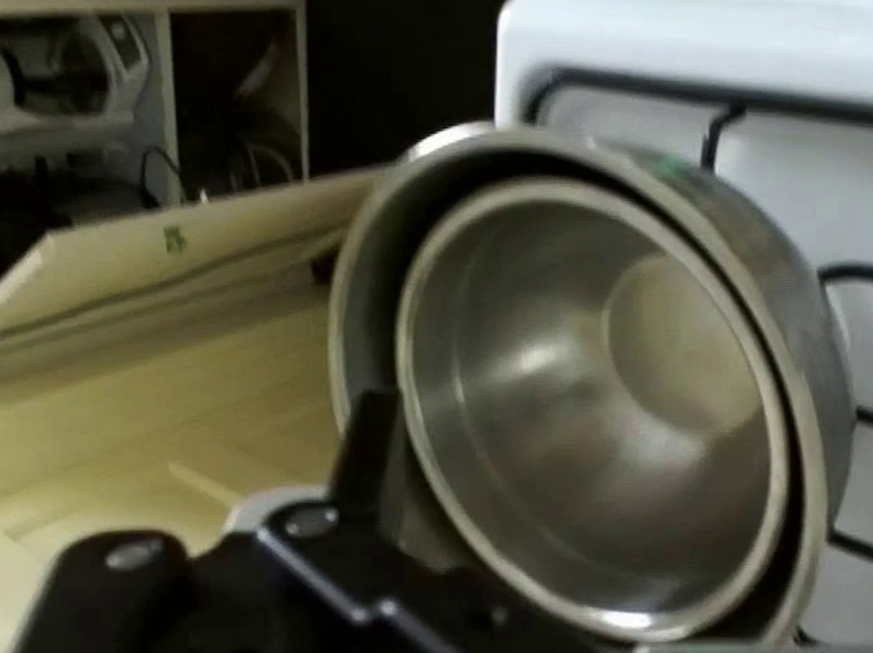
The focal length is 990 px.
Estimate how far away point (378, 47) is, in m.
1.825
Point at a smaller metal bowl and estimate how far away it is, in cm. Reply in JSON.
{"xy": [586, 380], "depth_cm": 43.4}
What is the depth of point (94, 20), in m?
1.767
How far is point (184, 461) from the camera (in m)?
1.661
